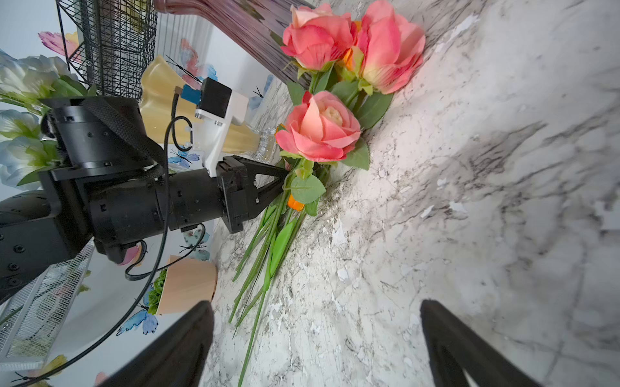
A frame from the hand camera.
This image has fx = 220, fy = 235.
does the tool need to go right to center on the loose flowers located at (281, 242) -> no
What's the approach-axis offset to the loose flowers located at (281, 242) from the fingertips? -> 18.1 centimeters
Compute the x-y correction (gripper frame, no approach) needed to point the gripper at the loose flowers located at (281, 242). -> left 4.5 centimeters and down 10.7 centimeters
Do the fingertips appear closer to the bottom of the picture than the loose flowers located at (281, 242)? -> yes
